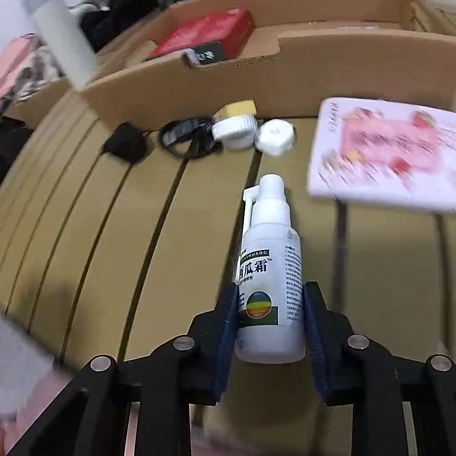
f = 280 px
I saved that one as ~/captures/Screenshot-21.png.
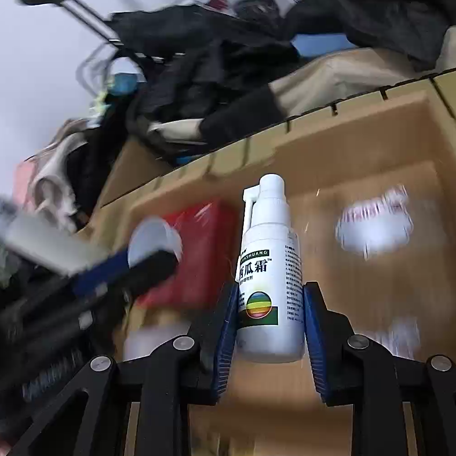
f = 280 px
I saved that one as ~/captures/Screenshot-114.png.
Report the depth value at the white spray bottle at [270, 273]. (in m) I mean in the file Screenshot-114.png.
0.104 meters, roughly.

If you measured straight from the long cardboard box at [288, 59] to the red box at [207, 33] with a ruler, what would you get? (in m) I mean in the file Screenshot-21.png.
Somewhere around 0.157 meters.

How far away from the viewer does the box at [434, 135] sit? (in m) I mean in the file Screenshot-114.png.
It's 0.163 meters away.

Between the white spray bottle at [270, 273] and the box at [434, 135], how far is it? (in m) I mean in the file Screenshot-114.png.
My estimate is 0.148 meters.

